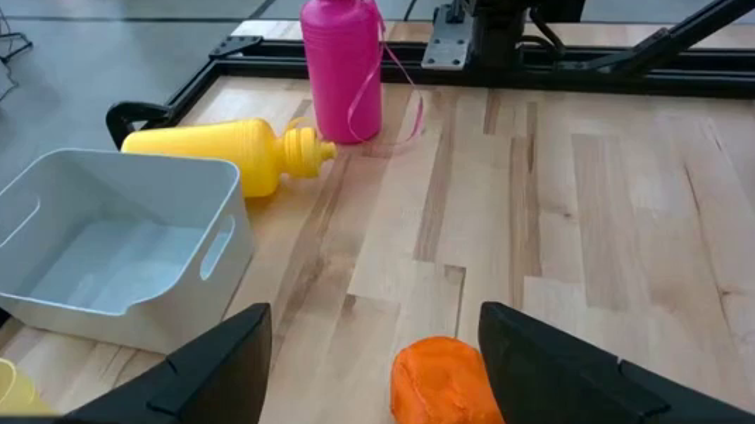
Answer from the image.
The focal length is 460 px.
The gripper should point straight at the pink bottle @ (344, 59). How far must it move in each in-plane direction? You'd go 0.4cm left and 6.8cm up.
Measure how far the white rectangular plastic bin @ (93, 250) is from the gripper's fingertips. I'd put it at 38.4cm.
if the hand moves 20cm straight ahead, does it still fall short of the pink bottle @ (344, 59)
Write 1 for yes and 0 for no. 1
